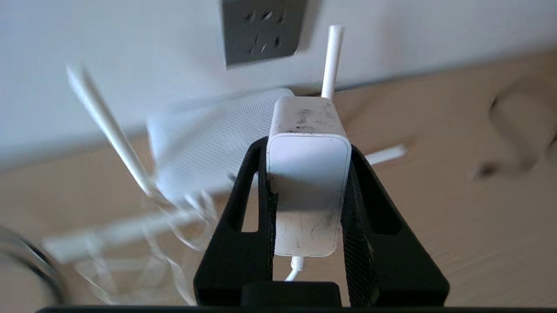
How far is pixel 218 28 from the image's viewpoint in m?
0.275

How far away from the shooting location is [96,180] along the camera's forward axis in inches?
15.78

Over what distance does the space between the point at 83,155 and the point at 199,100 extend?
0.597ft

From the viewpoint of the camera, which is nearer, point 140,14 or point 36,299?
point 140,14

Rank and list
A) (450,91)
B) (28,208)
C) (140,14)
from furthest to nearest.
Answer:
(450,91)
(28,208)
(140,14)

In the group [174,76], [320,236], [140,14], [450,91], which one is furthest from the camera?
[450,91]

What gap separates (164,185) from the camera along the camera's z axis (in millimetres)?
375

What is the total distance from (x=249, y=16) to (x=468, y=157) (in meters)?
0.393

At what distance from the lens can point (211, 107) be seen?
387 millimetres

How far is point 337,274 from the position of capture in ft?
1.179

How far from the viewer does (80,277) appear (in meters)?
0.357

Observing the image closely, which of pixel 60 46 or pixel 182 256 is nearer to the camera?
pixel 60 46

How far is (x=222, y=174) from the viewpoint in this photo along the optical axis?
0.377 meters

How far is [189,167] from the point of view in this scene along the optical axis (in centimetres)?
38.1

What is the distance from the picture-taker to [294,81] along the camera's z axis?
1.287 feet

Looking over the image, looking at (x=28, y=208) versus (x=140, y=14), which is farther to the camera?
(x=28, y=208)

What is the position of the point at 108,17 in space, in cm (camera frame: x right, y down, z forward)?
(-13.9, -11.8, 23.0)

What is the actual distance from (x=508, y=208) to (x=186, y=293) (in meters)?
0.464

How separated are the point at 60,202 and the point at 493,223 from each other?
61.1 cm

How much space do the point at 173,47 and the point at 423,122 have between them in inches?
15.56

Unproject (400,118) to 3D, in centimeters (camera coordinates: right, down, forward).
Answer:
(20.6, -7.1, 46.6)

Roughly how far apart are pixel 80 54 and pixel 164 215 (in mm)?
219

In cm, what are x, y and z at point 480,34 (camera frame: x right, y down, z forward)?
(32.7, -20.4, 44.6)
